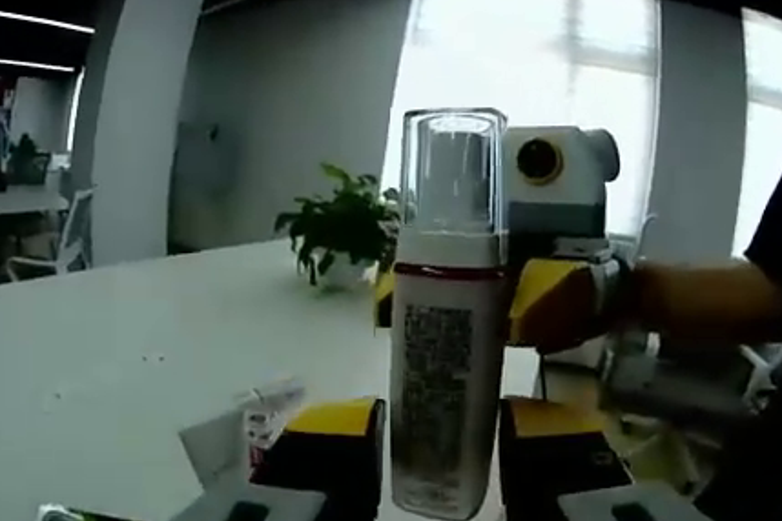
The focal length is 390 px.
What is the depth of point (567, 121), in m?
2.294
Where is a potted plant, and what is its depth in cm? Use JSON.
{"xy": [343, 232], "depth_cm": 102.6}
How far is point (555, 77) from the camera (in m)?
2.287
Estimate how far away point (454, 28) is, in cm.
246.0
